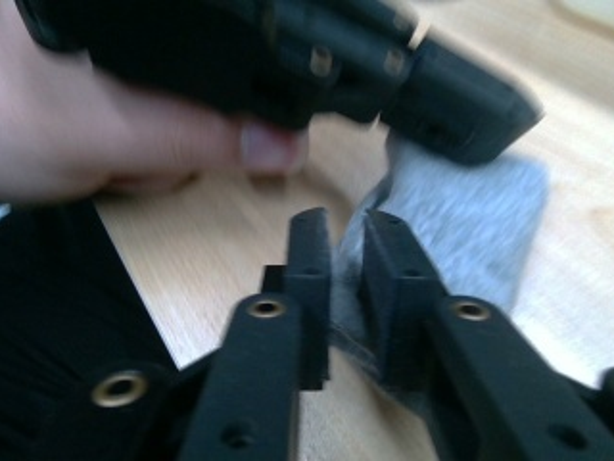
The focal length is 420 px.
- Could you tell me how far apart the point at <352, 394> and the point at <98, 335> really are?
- 134 mm
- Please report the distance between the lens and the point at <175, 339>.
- 137 mm
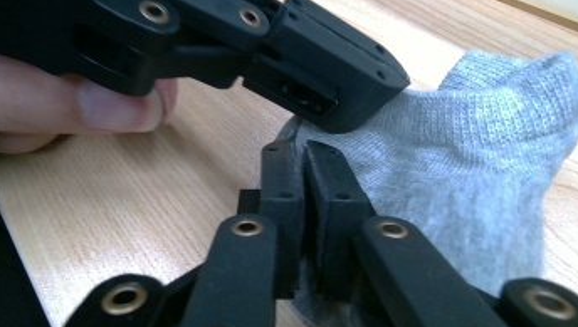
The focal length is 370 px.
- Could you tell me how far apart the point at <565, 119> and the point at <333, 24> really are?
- 58 mm
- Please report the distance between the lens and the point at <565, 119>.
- 86 mm
